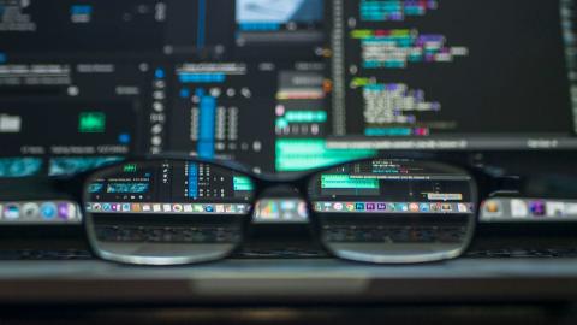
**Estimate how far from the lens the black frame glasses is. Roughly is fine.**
Around 168 millimetres.

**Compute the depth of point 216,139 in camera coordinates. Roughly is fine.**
205 millimetres from the camera.

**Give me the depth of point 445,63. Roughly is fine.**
About 209 millimetres.

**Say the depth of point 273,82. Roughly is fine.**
About 211 millimetres.

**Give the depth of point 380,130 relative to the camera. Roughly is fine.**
204 millimetres from the camera.

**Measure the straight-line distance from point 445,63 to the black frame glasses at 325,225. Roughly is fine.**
Best guess: 92 millimetres.

